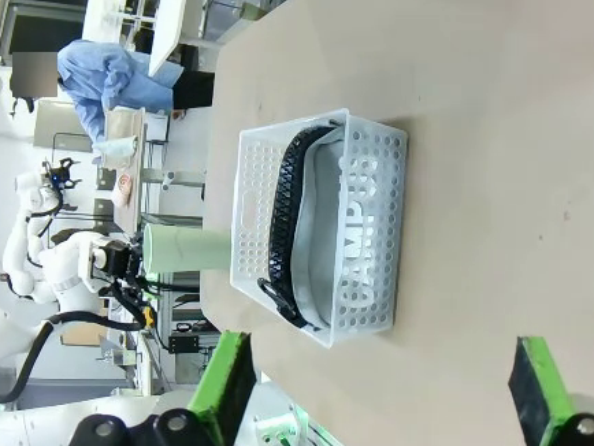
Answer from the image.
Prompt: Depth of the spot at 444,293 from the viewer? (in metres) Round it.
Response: 0.41 metres

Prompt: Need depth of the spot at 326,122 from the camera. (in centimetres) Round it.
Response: 45 centimetres

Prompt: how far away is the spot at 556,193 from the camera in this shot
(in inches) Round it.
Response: 12 inches

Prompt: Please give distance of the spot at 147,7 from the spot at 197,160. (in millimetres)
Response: 1527 millimetres

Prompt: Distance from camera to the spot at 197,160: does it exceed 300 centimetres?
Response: Yes

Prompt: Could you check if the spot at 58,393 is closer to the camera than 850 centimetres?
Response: Yes

